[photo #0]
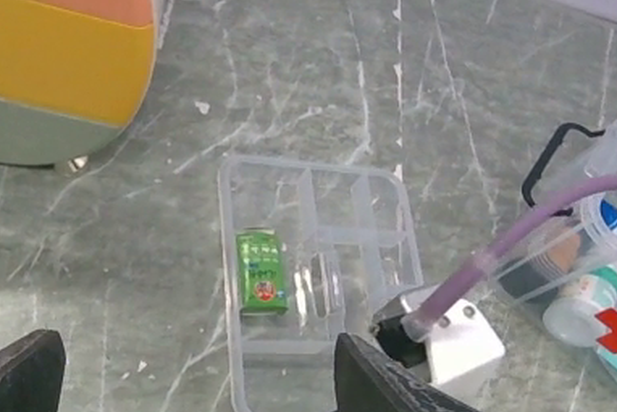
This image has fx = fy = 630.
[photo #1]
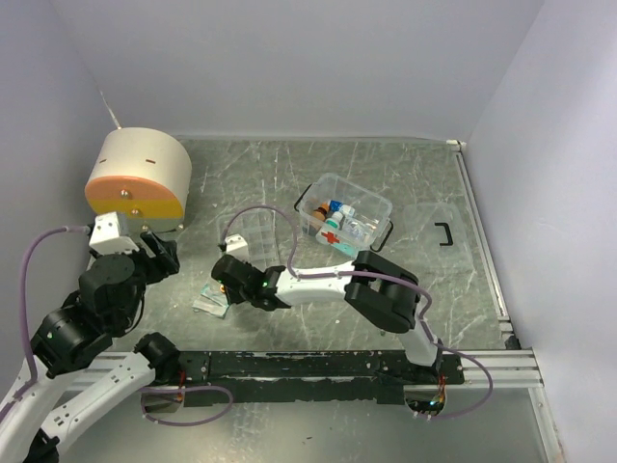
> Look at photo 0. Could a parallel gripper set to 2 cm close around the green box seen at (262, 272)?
no
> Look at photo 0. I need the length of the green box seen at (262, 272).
My estimate is 6.3 cm.
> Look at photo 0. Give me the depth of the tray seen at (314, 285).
Maybe 48.3 cm.
